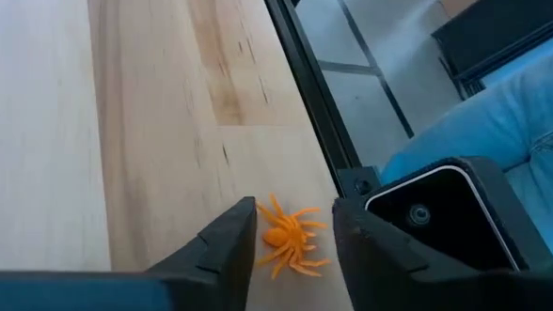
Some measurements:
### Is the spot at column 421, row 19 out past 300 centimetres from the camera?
no

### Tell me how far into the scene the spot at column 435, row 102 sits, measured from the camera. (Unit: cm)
188.4 centimetres

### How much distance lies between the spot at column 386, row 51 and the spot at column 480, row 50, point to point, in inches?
33.5 inches

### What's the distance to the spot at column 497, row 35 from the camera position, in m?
2.099 metres

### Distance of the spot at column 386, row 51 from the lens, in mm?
1842 millimetres

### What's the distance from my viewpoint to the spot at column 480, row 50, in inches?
85.3 inches

